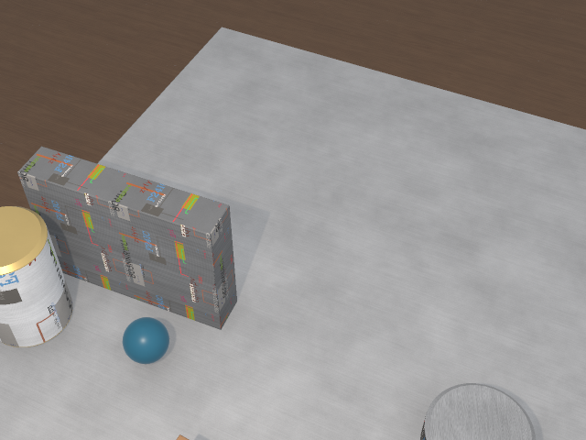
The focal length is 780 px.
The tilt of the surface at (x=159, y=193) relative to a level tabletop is 0°.
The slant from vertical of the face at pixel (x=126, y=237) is 0°.
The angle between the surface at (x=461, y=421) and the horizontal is 0°.
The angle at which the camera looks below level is 48°.
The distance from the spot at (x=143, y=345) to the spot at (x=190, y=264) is 8cm.
